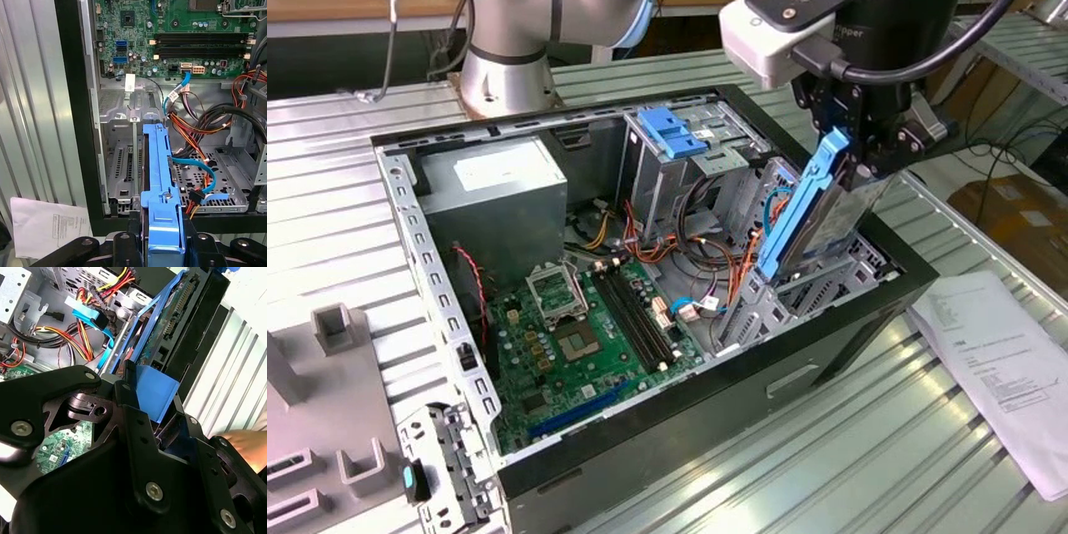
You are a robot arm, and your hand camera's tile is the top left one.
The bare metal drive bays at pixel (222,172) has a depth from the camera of 0.37 m.
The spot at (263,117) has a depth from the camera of 0.31 m.
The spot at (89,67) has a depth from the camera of 0.21 m.
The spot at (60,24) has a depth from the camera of 0.19 m.
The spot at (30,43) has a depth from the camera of 0.37 m.
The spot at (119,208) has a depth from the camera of 0.30 m.
